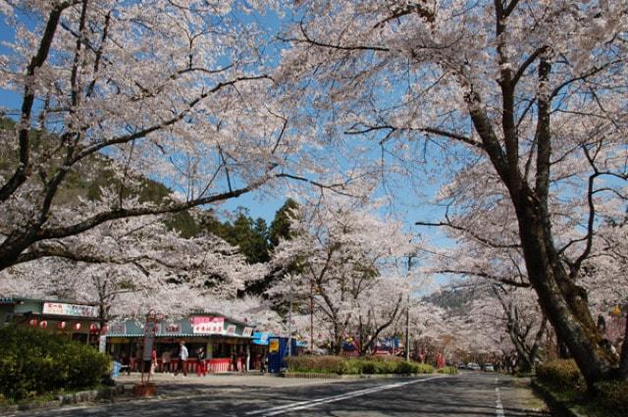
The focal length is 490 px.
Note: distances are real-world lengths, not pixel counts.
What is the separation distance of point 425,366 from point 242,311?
54.6ft

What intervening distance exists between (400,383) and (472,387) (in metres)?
3.09

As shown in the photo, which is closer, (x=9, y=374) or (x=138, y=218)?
(x=9, y=374)

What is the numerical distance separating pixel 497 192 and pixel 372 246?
16.7 m

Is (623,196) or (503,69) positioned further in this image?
(623,196)

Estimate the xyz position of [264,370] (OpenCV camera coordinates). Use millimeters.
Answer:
(-3181, 10392, 31734)

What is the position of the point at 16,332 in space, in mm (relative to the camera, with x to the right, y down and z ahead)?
(-6729, 2794, 11172)

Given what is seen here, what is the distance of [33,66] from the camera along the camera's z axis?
8.91 metres

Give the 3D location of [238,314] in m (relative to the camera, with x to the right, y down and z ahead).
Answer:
(-6.13, 8.65, 40.38)

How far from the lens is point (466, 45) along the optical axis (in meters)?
6.71

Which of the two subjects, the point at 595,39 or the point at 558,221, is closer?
the point at 595,39

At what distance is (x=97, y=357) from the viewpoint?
1245cm

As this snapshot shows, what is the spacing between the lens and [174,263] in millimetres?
12758

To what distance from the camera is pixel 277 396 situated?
1236cm

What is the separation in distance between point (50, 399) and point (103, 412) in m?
1.96

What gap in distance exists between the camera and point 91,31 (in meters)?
10.0

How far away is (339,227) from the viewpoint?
95.1 ft

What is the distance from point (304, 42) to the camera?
7.98 m

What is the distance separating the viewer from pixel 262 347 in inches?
1644

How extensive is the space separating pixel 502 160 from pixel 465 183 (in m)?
4.79

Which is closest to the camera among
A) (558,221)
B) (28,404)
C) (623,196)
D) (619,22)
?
(619,22)

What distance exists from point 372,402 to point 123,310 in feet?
53.4

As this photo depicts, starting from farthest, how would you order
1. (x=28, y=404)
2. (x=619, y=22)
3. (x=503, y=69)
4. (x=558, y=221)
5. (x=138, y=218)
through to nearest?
(x=138, y=218) → (x=558, y=221) → (x=28, y=404) → (x=503, y=69) → (x=619, y=22)
